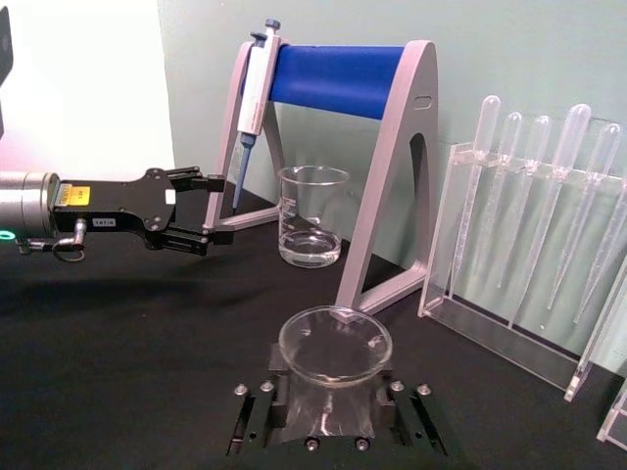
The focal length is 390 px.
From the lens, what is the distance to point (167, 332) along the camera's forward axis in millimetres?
378

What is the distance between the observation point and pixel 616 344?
1.154 ft

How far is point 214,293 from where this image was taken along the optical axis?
0.443 m

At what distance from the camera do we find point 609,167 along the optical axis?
0.949 feet

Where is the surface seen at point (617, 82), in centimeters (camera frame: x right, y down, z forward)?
(24.6, -12.2, 30.6)

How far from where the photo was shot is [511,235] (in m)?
0.394

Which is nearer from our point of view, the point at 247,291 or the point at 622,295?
the point at 622,295

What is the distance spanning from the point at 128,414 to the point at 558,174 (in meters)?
0.382

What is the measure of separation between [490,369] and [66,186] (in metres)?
0.413

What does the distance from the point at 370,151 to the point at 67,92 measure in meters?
0.745

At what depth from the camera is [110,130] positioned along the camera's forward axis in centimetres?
94.2

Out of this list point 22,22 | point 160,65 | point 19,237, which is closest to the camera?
point 19,237

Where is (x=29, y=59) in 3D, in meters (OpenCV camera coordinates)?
(-0.589, -0.370, 0.802)

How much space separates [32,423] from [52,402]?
0.73 inches

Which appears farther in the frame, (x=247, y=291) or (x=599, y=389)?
(x=247, y=291)

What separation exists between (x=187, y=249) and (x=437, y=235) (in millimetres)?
239

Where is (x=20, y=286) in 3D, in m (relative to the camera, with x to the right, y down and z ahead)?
(-0.331, 0.058, 0.435)

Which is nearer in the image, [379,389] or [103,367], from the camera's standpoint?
[379,389]

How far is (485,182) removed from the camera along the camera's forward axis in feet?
1.295

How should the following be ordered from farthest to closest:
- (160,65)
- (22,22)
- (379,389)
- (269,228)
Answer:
(160,65) > (22,22) > (269,228) > (379,389)

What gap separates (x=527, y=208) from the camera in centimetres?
37.5

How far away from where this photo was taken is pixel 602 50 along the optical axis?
0.309 metres

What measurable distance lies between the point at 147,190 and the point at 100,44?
0.721 meters
